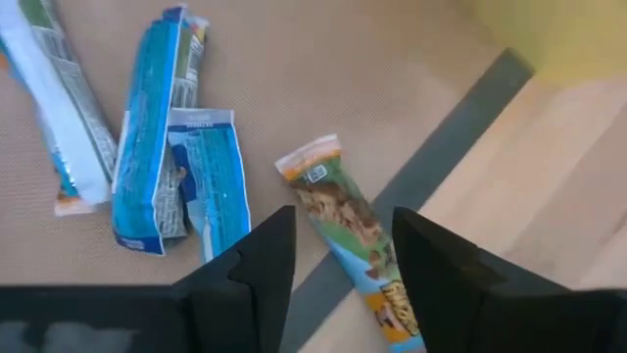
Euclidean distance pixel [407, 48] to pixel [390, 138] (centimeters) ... 6
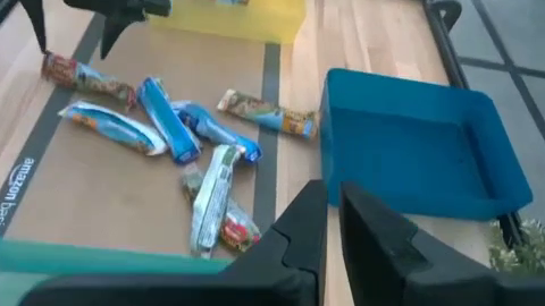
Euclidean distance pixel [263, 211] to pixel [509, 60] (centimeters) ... 241
